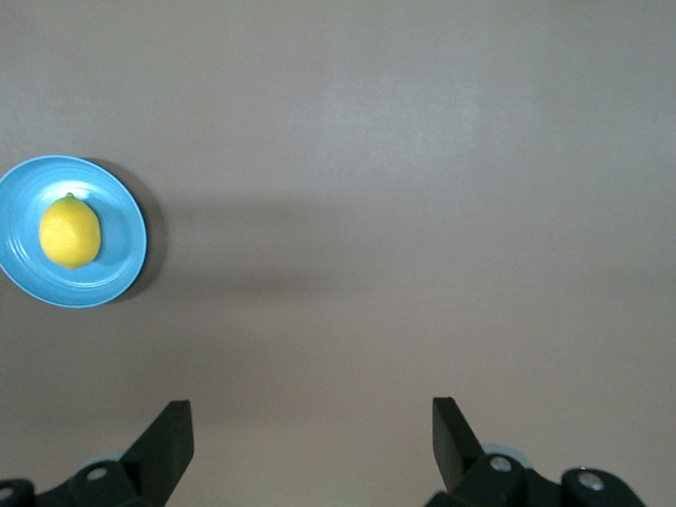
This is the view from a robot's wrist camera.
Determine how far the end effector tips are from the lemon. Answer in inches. 17.7 inches in a straight line.
